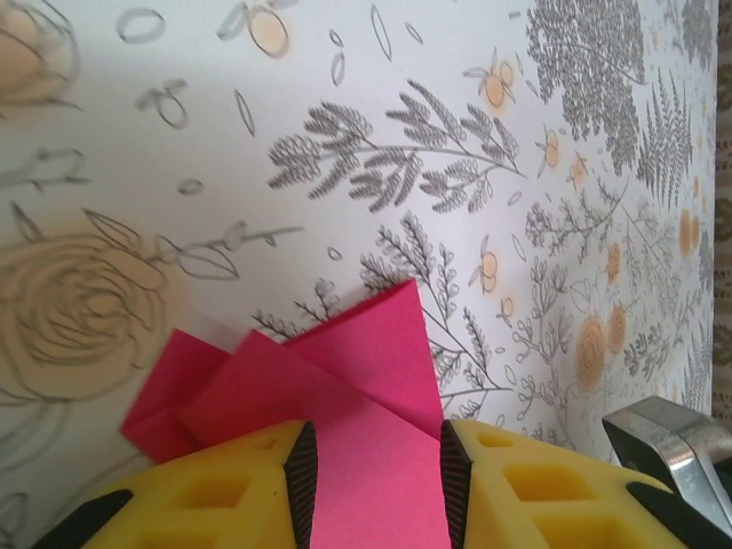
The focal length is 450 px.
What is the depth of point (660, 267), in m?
0.311
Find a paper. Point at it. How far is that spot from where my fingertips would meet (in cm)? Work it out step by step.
Where the fingertips would meet: at (378, 438), depth ≈ 9.4 cm
Paper: at (189, 360), depth ≈ 8.2 cm
Forward = object depth - fingertip depth = 8.2 - 9.4 = -1.2 cm
Right of the fingertips ≈ -3.5 cm
Down from the fingertips ≈ -1.8 cm
Total distance = sqrt(forward^2 + right^2 + down^2) = sqrt((-1.2)^2 + (-3.5)^2 + (-1.8)^2) = 4.1 cm
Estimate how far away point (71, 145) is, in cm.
6.8
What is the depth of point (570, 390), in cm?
20.6
